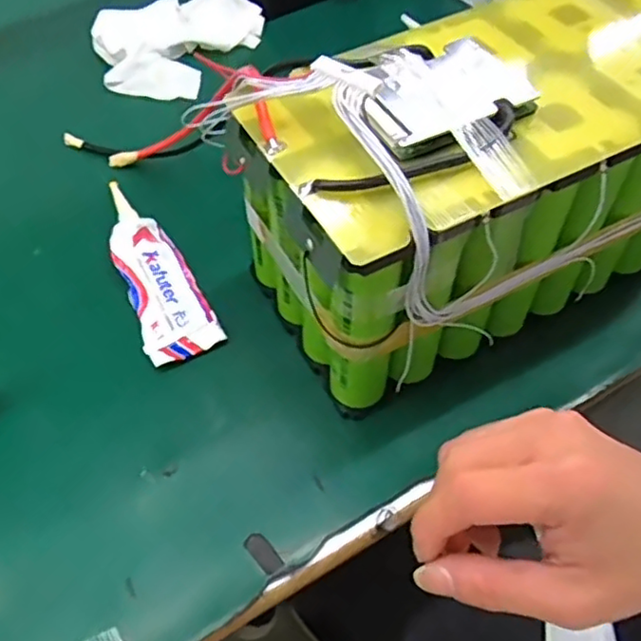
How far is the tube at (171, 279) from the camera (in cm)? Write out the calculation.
Edges: (111, 180), (198, 355)
Actual span ≈ 13.6 cm
Span in pixels = √((198 − 111)² + (355 − 180)²) = 195 px
Focal length ≈ 650 px
Depth = focal length × actual span / span in pixels = 650 × 13.6 / 195 = 45.3 cm
